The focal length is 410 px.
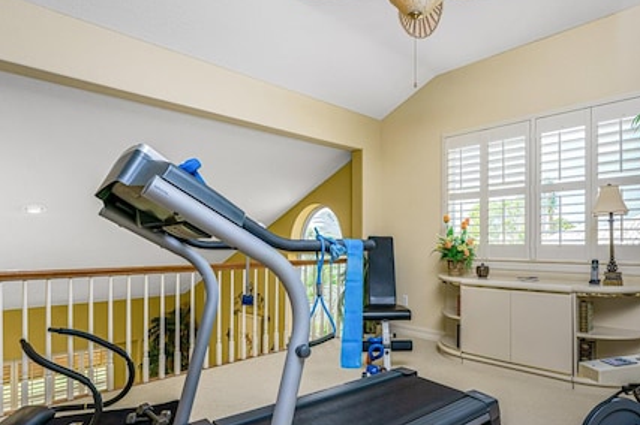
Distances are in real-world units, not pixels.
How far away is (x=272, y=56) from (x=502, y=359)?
3257 mm

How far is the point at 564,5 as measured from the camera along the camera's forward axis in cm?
300

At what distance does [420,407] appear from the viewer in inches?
84.6

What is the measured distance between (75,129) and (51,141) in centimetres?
21

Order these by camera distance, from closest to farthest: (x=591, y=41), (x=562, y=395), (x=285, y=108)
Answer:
(x=562, y=395) → (x=591, y=41) → (x=285, y=108)

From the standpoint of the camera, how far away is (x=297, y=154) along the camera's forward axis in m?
4.99

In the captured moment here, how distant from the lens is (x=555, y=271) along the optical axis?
3.29 m

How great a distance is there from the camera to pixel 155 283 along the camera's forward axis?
20.7 ft

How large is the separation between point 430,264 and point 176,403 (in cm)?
277

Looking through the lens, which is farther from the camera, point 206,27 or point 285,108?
point 285,108

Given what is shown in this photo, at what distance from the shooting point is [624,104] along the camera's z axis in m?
2.96

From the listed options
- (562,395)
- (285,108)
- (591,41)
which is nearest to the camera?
(562,395)

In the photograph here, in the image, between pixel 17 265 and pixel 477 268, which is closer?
pixel 477 268

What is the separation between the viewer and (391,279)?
385 cm

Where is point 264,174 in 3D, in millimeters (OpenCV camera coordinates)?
(-611, -440, 5064)

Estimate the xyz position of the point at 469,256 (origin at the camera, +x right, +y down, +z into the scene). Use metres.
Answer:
(1.52, 0.45, 3.87)

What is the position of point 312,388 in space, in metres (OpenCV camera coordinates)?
(-0.04, 1.35, 3.05)

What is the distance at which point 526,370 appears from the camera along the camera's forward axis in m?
2.99

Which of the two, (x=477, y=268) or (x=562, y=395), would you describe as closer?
(x=562, y=395)

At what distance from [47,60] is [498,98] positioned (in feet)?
11.7

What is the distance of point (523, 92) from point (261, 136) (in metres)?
2.65

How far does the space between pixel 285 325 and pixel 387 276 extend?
1.67m

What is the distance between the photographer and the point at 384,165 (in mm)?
5017
